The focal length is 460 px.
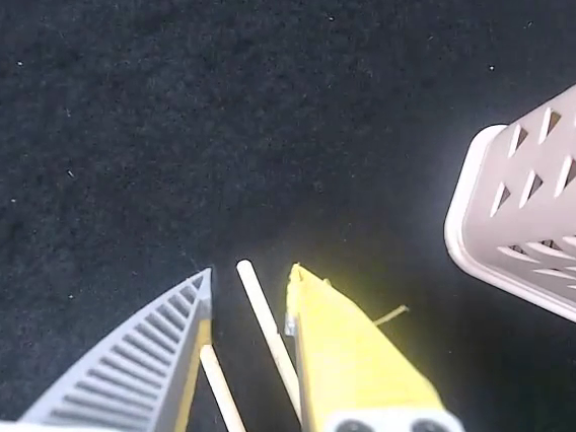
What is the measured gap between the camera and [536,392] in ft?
0.654

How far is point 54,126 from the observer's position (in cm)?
17.8

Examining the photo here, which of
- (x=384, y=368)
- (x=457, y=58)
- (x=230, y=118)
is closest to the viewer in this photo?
(x=384, y=368)

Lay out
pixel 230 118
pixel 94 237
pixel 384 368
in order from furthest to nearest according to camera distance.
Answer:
pixel 230 118 > pixel 94 237 > pixel 384 368

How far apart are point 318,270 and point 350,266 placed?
1.4 cm

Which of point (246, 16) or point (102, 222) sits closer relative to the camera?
point (102, 222)

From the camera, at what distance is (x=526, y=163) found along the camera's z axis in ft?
0.564

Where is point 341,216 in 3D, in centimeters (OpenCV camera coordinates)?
(2.2, 0.0, 19.6)

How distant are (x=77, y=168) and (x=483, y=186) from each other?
0.165 meters

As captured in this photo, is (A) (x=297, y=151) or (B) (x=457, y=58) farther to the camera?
(B) (x=457, y=58)

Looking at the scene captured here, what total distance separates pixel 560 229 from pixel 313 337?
9.4 cm

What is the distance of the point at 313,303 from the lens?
12.1cm

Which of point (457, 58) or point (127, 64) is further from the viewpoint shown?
point (457, 58)

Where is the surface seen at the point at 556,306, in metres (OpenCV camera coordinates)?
(0.115, 0.039, 0.205)

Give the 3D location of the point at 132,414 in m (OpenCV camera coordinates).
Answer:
(-0.027, 0.035, 0.080)

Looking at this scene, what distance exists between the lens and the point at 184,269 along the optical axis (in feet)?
0.584

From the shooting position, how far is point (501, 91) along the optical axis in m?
0.225

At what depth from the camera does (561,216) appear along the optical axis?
0.148m

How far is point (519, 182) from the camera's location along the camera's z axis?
171 millimetres

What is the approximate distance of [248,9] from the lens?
0.206 m

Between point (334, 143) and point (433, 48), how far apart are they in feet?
0.231

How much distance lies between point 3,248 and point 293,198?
0.112 metres

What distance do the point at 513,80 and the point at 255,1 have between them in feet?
0.420
